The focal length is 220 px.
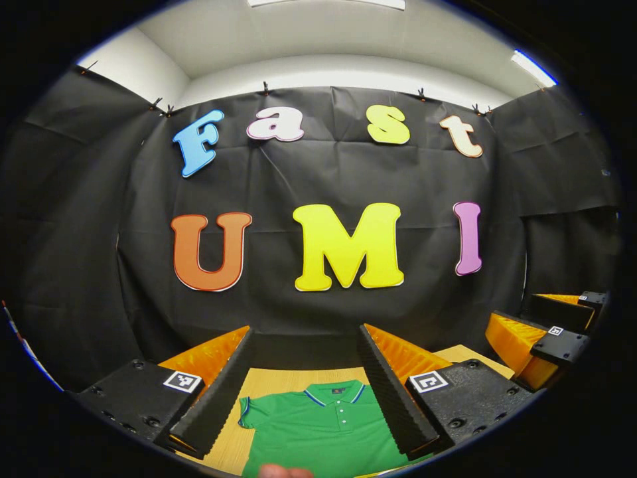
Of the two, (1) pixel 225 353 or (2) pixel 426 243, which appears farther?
(2) pixel 426 243

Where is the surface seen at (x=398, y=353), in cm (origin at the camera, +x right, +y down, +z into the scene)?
(4.6, 7.4, 9.8)

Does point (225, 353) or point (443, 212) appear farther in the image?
point (443, 212)

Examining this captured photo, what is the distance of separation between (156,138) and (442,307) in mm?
1386

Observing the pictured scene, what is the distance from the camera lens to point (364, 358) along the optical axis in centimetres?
11.9

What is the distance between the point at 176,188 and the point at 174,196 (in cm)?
3.7

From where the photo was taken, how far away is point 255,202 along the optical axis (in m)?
0.668

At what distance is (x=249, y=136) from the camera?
0.705 m

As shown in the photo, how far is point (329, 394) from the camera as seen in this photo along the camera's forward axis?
432 mm

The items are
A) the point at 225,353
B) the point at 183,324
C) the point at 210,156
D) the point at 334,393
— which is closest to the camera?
the point at 225,353

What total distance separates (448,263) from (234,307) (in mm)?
721

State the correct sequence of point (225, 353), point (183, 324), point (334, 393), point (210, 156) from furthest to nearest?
1. point (210, 156)
2. point (183, 324)
3. point (334, 393)
4. point (225, 353)

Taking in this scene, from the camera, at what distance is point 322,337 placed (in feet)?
1.920

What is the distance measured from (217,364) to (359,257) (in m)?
0.569

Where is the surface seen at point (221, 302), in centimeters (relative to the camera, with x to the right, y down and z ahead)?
(-30.8, 22.8, 59.6)

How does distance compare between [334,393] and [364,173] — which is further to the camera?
[364,173]

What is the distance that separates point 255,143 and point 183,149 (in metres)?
0.322

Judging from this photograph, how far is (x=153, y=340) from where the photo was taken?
539 millimetres

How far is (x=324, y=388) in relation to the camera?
0.462 m

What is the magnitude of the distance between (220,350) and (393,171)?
0.763 meters

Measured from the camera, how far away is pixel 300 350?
0.581 m

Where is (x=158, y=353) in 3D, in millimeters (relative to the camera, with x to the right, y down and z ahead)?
(-631, 513, 536)

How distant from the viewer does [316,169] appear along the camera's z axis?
0.689 metres
